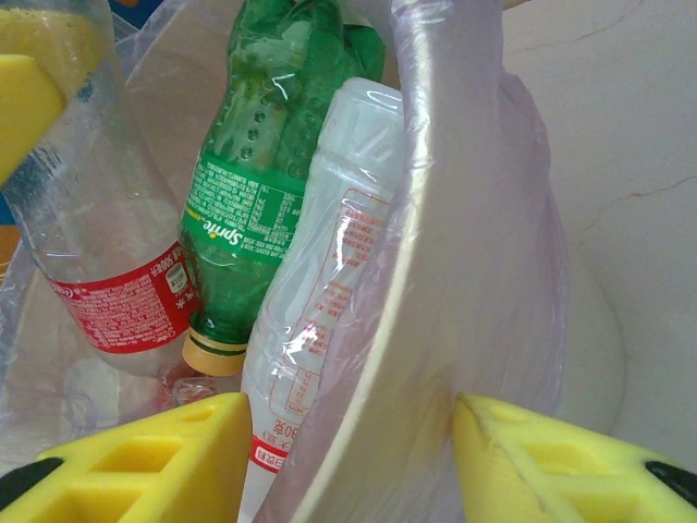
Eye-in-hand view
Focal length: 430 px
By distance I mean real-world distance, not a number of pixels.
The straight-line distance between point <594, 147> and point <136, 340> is 0.365 meters.
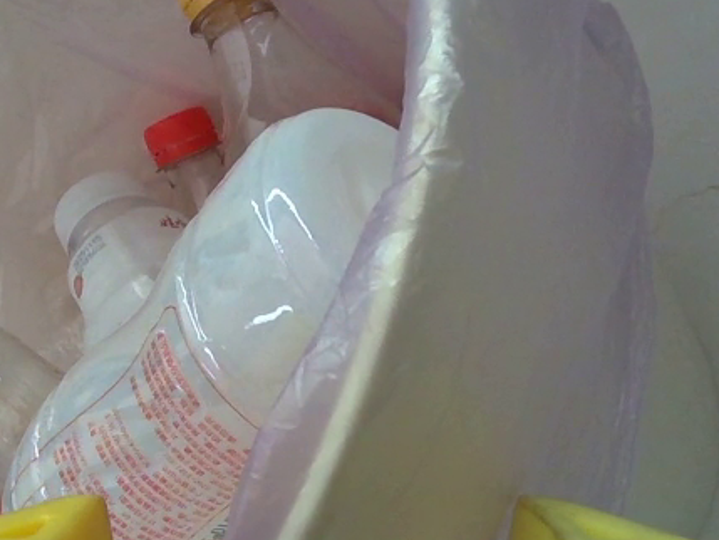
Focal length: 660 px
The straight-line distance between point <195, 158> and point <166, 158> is 0.012 meters.
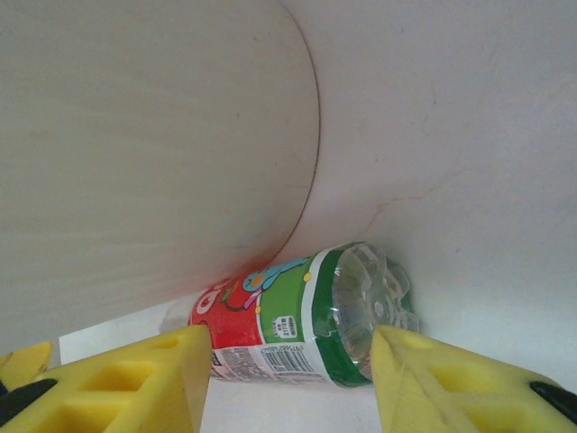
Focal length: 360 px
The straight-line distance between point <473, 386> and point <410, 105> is 0.130 meters.
